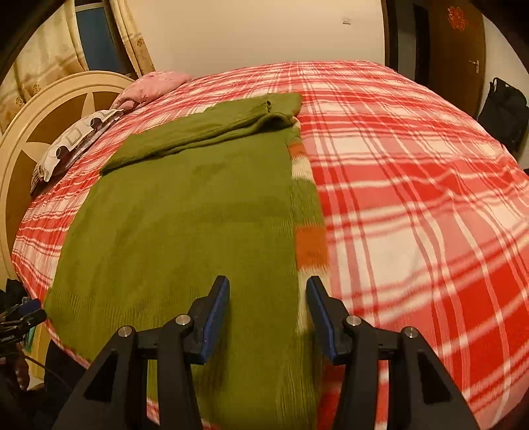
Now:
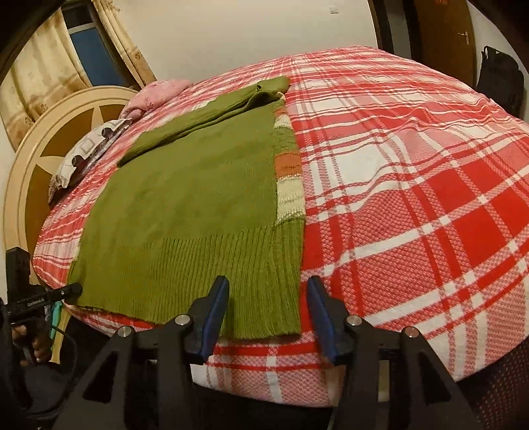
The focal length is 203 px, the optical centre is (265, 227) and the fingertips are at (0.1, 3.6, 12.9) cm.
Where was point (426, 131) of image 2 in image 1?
[460, 211]
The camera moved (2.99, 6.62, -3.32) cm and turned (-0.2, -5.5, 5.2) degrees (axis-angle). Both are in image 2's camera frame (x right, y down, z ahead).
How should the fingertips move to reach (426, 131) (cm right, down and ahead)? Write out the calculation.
In image 1: (460, 211)
Lens distortion: too large to triangulate
Depth ≈ 14.0 cm
Right of the camera ≈ 16.6 cm
Down from the camera ≈ -9.9 cm
Offset = (right, down, depth) - fingertips = (16.6, -9.9, 14.0) - (0.1, 3.6, 12.9) = (16.5, -13.5, 1.1) cm
Between the fingers? no
